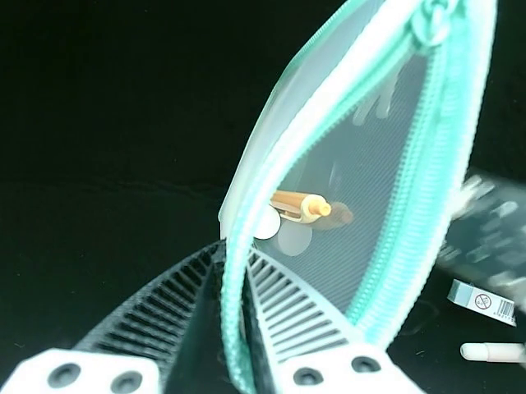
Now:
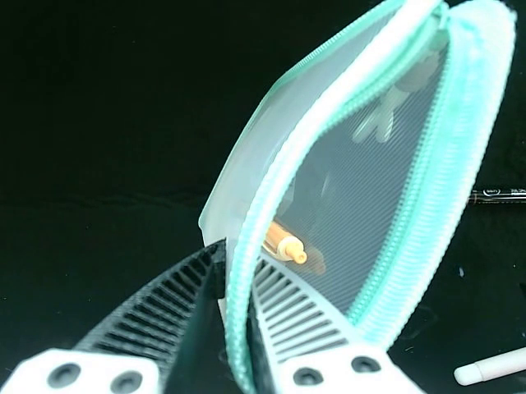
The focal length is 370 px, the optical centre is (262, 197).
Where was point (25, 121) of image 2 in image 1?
[57, 109]
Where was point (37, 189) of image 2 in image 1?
[64, 173]
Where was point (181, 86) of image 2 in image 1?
[207, 84]
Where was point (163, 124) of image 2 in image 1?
[189, 118]
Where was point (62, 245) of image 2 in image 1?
[85, 227]
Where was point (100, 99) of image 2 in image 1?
[130, 92]
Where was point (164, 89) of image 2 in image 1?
[191, 85]
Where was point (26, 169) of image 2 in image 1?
[55, 154]
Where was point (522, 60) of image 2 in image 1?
out of view
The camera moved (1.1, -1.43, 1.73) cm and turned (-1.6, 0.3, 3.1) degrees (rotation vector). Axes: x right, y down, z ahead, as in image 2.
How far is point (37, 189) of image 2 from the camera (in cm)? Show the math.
Match in image 1: (64, 173)
Lens distortion: small
Without the rotation = (64, 173) rotated by (1.6, -0.3, -3.1) degrees = (60, 173)
Parallax in x = 60 - 37 = 23 px
Pixels from centre = 60 - 262 = -202 px
Depth = (focal length * move right - pixels from centre * move ahead) / parallax = (370 * 1.1 - (-202) * 1.73) / 23 = (407 - (-349.46)) / 23 = 756.46 / 23 = 32.9 cm
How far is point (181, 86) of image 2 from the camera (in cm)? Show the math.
Match in image 1: (207, 84)
Lens distortion: small
Without the rotation = (207, 84) rotated by (1.6, -0.3, -3.1) degrees = (198, 76)
Parallax in x = 198 - 181 = 17 px
Pixels from centre = 198 - 262 = -64 px
Depth = (focal length * move right - pixels from centre * move ahead) / parallax = (370 * 1.1 - (-64) * 1.73) / 17 = (407 - (-110.72)) / 17 = 517.72 / 17 = 30.5 cm
